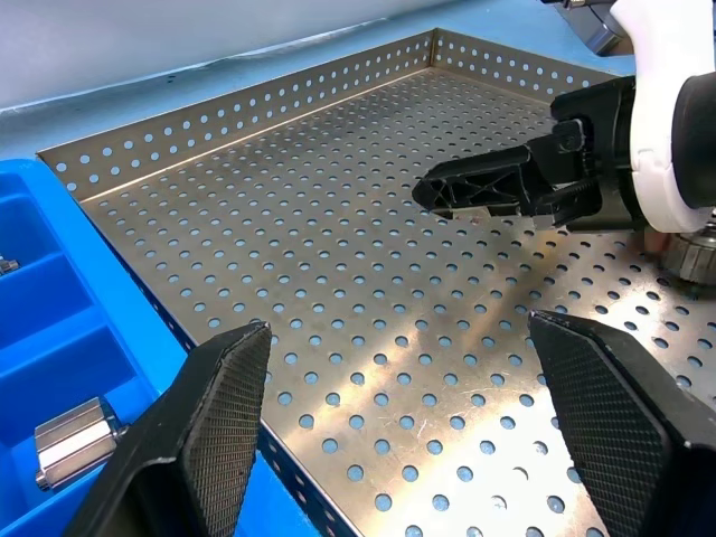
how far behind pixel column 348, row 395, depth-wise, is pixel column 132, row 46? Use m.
0.281m
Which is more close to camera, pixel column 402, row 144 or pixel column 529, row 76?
pixel column 402, row 144
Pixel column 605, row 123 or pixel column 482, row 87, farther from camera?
pixel column 482, row 87
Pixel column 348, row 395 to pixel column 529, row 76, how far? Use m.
0.384m
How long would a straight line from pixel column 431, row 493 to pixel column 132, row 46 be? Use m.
0.535m
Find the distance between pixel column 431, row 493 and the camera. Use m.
0.166m
